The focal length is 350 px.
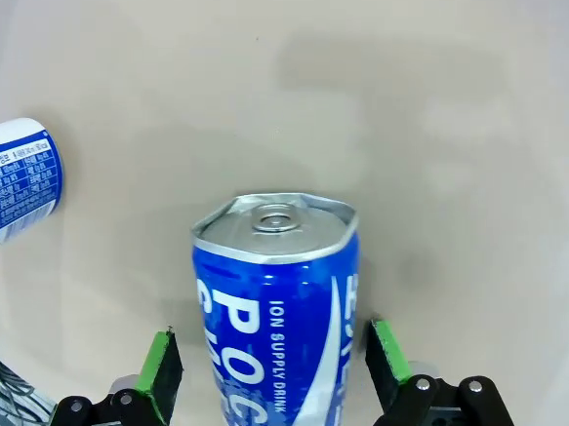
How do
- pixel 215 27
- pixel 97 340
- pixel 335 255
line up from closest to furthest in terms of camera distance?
pixel 335 255, pixel 215 27, pixel 97 340

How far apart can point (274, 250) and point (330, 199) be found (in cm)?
4.4

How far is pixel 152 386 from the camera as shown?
0.317ft

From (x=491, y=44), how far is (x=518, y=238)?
78 millimetres

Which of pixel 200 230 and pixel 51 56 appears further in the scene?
pixel 51 56

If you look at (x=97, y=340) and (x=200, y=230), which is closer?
(x=200, y=230)

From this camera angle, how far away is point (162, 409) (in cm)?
9.9

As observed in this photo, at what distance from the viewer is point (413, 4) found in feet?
0.331

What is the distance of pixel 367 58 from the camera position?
11.0 cm

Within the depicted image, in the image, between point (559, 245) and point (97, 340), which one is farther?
point (97, 340)

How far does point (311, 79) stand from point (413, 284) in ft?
0.294

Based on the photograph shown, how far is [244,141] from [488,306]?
0.126 m

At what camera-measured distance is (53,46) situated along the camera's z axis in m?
0.121

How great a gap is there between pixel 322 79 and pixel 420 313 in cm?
10.4

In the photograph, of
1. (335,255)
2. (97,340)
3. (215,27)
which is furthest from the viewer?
(97,340)

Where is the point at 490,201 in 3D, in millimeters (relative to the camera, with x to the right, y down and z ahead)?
(80, -5, 120)

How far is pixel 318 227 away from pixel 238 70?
6.5 cm

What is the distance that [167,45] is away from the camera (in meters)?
0.117

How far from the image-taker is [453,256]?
130 millimetres

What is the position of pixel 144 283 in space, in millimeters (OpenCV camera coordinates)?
(-66, 33, 155)

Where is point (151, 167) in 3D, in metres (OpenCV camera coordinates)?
(-0.054, -0.019, 0.134)

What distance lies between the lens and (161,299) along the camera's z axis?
157 millimetres

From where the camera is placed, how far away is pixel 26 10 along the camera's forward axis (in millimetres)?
115
